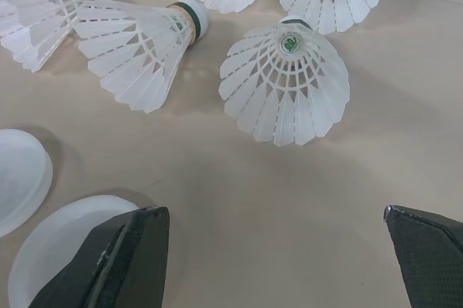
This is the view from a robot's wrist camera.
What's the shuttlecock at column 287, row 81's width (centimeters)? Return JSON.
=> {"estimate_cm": 6.1}
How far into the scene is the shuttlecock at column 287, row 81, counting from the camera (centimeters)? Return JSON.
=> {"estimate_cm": 16.2}
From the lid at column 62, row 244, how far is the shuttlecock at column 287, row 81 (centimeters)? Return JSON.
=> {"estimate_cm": 12.7}
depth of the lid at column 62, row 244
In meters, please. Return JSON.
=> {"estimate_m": 0.136}
